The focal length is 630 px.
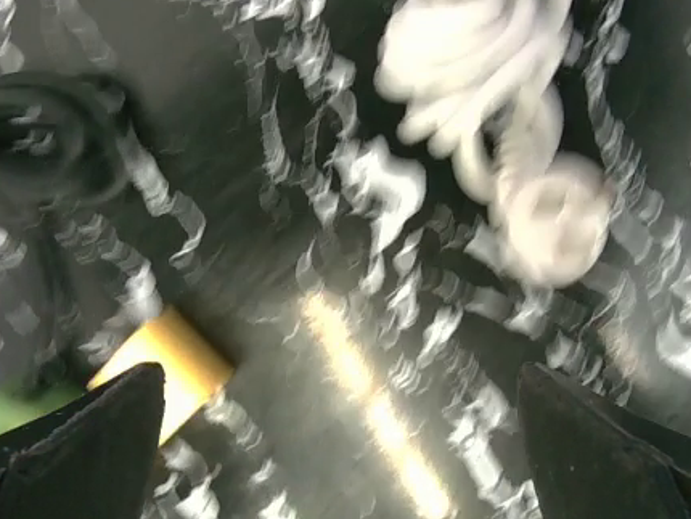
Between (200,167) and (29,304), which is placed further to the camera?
(29,304)

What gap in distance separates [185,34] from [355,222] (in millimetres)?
101

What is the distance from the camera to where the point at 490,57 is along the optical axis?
0.196 m

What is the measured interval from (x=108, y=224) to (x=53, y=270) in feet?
0.133

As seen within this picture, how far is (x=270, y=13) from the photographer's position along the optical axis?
0.799ft

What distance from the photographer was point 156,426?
14.4 cm

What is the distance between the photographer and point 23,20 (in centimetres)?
27.1

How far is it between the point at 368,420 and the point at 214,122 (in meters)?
0.142

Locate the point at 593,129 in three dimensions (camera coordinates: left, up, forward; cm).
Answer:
(-8.7, 4.6, 22.4)

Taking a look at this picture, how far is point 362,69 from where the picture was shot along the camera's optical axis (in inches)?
9.42

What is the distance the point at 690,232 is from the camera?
22.3 centimetres

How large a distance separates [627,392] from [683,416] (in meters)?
0.023

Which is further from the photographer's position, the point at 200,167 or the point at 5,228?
the point at 5,228

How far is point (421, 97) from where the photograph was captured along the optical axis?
0.216 metres

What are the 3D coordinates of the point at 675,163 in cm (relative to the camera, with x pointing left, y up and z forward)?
(-11.4, 3.3, 21.9)

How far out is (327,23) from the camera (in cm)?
23.9

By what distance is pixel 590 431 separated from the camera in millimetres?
103

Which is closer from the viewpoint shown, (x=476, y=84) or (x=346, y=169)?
(x=476, y=84)

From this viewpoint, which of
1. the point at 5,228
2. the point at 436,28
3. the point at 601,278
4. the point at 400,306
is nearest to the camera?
the point at 436,28

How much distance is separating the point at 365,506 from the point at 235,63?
0.658 ft

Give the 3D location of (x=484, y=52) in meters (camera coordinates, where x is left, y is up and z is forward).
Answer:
(-0.042, 0.063, 0.196)

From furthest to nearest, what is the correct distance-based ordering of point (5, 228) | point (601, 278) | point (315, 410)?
1. point (5, 228)
2. point (315, 410)
3. point (601, 278)

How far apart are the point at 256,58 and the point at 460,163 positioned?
0.292 feet
